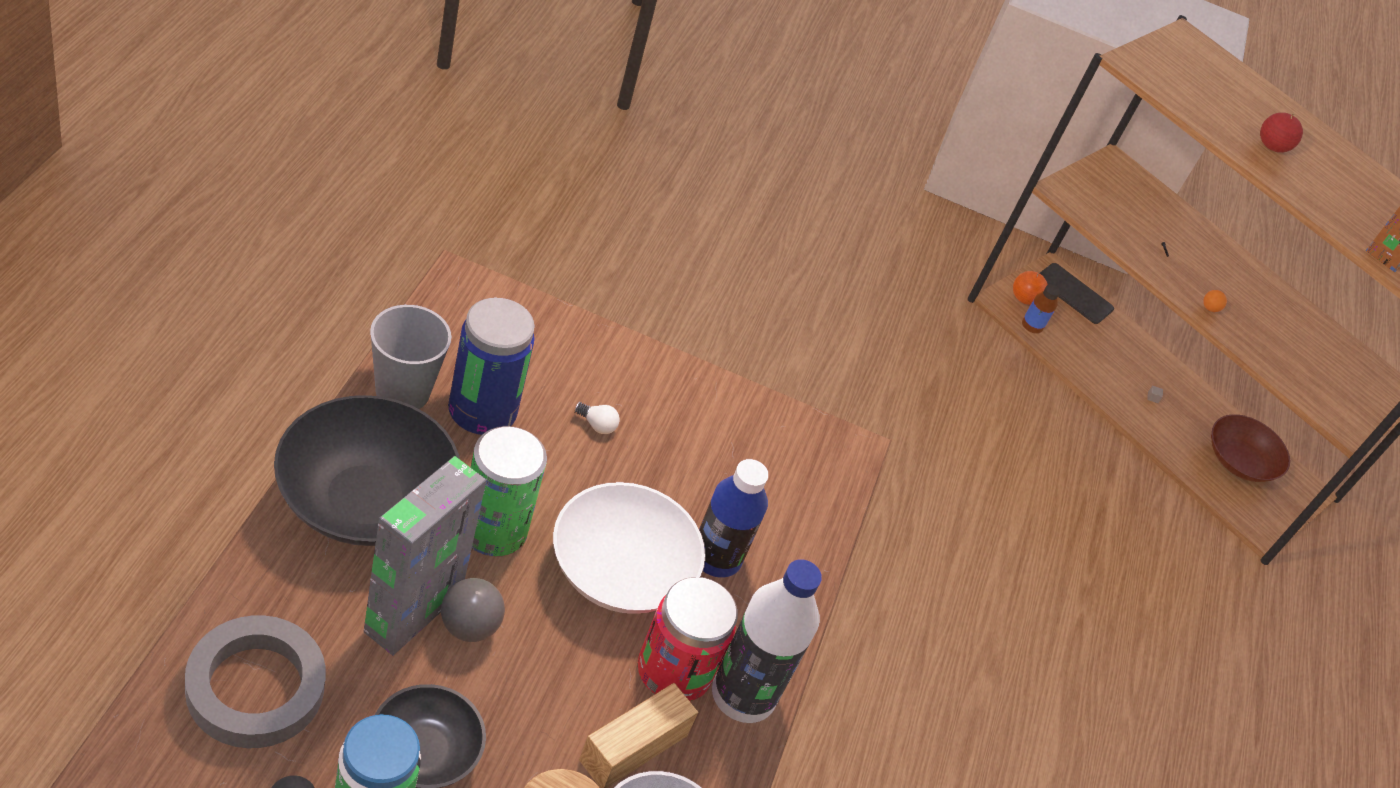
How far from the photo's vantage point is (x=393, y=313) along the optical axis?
59.85 inches

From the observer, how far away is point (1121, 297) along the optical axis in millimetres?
3215

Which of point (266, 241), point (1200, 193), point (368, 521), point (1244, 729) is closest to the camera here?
point (368, 521)

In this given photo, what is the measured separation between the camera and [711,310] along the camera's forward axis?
2.904 m

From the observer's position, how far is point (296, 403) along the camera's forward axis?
99.79 inches

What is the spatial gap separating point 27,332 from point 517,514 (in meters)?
1.442

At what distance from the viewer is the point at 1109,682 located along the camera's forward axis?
2.554m

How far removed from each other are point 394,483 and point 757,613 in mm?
396

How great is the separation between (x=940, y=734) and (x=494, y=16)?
5.999 ft

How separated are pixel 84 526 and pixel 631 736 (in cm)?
130.0

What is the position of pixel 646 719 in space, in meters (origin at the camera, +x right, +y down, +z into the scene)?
(-0.046, 0.281, 1.335)

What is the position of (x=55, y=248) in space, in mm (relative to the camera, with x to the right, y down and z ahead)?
(-1097, -248, 2628)

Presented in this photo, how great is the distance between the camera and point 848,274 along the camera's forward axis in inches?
120.53

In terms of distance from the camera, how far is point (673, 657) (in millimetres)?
1348

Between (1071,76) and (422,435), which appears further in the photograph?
(1071,76)

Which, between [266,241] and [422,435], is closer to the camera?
[422,435]

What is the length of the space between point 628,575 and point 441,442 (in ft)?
0.723

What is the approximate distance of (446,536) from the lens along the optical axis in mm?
1298

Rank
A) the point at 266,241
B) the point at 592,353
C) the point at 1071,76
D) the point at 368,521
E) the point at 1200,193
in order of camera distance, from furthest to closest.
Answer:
1. the point at 1200,193
2. the point at 1071,76
3. the point at 266,241
4. the point at 592,353
5. the point at 368,521

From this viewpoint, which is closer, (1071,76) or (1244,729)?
(1244,729)

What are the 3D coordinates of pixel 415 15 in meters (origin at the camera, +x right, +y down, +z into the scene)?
(-0.603, -0.803, 3.274)

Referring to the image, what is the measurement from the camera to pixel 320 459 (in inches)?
58.00

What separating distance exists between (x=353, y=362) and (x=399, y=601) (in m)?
1.376
